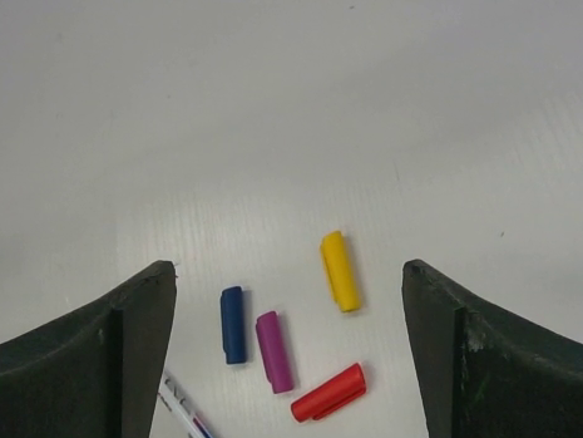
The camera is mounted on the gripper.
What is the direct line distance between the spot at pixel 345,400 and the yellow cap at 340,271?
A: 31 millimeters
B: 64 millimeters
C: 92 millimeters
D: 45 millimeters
B
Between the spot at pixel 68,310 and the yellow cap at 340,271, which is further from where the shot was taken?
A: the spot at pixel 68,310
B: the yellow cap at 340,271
A
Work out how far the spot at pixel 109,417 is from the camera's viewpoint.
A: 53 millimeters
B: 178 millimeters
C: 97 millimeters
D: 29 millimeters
C
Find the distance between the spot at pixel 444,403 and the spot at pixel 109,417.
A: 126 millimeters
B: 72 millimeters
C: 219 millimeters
B
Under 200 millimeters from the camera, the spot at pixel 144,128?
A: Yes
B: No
B
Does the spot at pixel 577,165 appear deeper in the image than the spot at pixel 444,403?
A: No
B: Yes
B
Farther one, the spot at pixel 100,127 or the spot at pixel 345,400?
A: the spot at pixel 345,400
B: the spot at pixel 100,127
B
